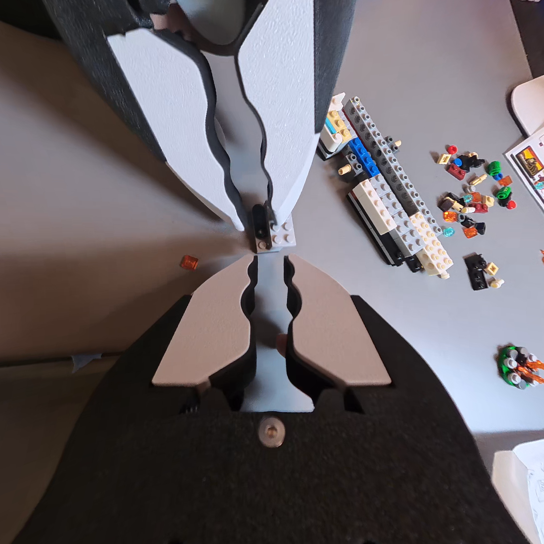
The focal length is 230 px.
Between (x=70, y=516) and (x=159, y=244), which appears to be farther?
(x=159, y=244)

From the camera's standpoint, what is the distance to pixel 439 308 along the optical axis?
0.182 metres

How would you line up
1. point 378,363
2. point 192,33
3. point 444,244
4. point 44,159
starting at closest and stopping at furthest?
point 378,363, point 192,33, point 44,159, point 444,244

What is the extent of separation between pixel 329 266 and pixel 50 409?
174mm

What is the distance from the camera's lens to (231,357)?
0.069m

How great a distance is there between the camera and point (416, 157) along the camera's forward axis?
0.665 ft

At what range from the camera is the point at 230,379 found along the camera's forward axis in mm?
68

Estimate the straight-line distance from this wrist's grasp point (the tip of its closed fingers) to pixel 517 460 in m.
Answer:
0.206

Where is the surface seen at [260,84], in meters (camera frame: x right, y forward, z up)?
(-0.004, 0.084, 0.069)

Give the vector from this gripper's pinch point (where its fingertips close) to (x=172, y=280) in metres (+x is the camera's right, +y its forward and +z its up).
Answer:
(-0.062, -0.001, -0.014)

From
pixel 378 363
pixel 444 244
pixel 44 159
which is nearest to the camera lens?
pixel 378 363

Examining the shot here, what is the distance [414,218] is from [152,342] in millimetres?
190

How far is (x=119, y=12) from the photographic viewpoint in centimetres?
7.0

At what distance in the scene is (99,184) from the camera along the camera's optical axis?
14.3 centimetres

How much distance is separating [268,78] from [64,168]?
139 mm

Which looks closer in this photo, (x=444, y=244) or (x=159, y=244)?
(x=159, y=244)

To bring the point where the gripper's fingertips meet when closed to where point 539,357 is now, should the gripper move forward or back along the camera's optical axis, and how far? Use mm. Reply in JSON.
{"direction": "forward", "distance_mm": 51}

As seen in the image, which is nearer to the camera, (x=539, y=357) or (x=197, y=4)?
(x=197, y=4)

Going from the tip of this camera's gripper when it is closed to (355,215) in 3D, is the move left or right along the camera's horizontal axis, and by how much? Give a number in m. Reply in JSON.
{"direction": "right", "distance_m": 0.066}

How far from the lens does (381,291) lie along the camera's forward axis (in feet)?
0.569

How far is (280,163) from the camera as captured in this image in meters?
0.105

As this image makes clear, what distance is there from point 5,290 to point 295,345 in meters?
0.161

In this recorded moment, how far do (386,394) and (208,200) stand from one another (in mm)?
111

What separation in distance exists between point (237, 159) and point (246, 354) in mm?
145

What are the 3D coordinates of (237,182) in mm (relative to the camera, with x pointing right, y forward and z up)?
(-25, 163, 64)

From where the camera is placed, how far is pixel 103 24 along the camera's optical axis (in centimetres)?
7.2

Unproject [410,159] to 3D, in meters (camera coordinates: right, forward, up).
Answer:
(0.122, 0.201, 0.099)
